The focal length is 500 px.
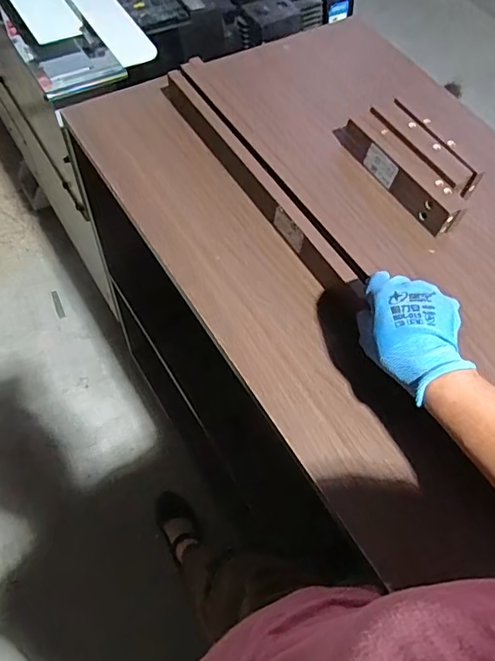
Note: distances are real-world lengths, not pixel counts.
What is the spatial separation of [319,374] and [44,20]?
2.442ft

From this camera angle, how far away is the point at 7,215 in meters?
1.815

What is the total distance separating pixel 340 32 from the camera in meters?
0.924

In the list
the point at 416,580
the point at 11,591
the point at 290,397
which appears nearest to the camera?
the point at 416,580

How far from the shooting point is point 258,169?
67.8cm

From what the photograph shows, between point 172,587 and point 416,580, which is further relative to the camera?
point 172,587

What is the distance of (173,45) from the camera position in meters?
0.981

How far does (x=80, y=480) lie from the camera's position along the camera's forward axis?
54.72 inches

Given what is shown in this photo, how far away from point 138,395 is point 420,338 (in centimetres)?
115.2

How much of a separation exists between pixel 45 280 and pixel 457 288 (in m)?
1.406

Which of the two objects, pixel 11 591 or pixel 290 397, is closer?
pixel 290 397

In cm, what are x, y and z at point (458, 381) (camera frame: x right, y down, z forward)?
(19.5, 4.7, 46.0)

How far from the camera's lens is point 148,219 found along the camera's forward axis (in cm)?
67.7

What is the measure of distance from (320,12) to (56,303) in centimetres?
113.8

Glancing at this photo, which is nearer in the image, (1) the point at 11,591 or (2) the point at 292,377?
(2) the point at 292,377

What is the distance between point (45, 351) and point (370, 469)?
127.3 cm

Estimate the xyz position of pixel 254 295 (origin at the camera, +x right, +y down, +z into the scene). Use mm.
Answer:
(9, -45, 637)

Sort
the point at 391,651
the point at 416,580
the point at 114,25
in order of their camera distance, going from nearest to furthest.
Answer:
the point at 391,651 → the point at 416,580 → the point at 114,25

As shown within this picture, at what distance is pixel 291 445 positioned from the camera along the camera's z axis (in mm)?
542

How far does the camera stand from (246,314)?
24.46 inches

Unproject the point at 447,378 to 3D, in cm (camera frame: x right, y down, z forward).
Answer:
(18.7, 4.4, 46.5)

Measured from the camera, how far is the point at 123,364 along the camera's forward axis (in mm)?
1549

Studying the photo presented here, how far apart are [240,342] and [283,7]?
878mm
